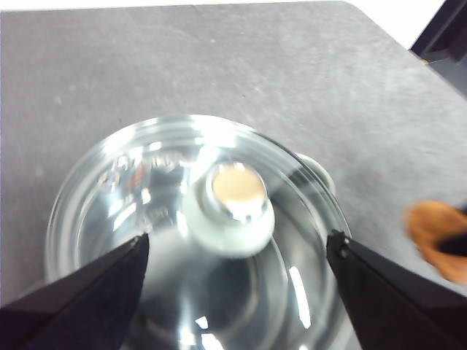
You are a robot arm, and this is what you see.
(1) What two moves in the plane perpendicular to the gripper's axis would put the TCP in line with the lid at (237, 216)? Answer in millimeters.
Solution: left: 1, down: 31
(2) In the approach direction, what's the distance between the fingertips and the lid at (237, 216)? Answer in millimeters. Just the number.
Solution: 81
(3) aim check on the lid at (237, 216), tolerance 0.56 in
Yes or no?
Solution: No.
